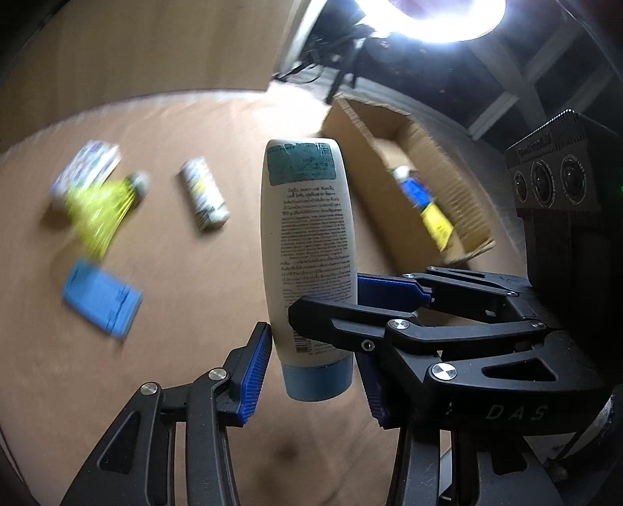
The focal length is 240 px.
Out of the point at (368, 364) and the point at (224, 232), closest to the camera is the point at (368, 364).
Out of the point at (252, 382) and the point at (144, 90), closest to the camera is the point at (252, 382).
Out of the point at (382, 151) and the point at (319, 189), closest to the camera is the point at (319, 189).
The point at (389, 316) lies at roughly 8.0 cm from the camera.
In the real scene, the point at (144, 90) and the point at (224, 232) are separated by 31.5 cm, point to point.
